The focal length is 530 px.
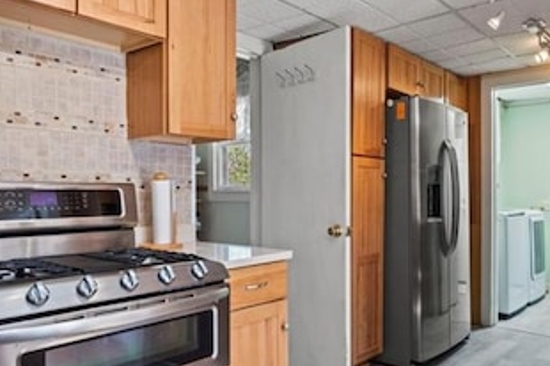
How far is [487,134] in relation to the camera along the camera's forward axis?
189 inches

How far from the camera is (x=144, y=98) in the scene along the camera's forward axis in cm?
239

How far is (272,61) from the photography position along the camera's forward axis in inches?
137

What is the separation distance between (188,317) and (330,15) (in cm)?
215

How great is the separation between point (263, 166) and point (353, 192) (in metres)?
0.63

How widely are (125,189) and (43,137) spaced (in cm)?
39

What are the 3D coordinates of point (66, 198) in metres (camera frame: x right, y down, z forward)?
(-0.83, 0.06, 2.10)

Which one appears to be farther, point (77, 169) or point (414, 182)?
point (414, 182)

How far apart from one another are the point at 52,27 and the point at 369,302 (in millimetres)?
2546

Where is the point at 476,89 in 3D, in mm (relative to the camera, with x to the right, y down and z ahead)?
(1858, -858, 4897)

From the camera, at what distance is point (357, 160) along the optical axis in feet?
11.1

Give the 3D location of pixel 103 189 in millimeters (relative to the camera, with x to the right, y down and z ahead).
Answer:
(-725, 27, 2225)

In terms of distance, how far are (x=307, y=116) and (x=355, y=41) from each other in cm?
60

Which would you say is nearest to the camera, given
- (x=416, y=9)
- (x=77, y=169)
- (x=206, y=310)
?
(x=206, y=310)

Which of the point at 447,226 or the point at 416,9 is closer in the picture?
the point at 416,9

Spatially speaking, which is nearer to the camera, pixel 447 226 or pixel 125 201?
pixel 125 201

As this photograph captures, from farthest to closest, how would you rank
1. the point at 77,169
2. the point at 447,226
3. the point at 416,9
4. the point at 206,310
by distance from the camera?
the point at 447,226
the point at 416,9
the point at 77,169
the point at 206,310

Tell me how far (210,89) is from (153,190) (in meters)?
0.54

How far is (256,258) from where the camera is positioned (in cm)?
219

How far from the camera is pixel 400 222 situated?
12.0ft

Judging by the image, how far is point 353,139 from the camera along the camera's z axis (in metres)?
3.34

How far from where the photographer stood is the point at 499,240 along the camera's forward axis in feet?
15.8

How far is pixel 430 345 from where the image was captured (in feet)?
11.9
